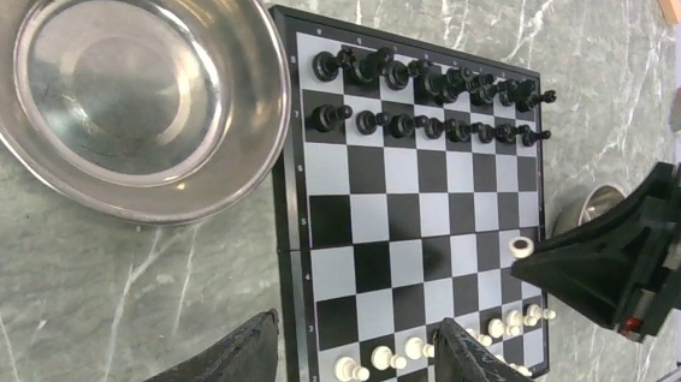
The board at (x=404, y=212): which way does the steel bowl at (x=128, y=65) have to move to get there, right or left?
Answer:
Right.
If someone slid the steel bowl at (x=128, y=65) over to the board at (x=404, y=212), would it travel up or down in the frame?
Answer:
Down.
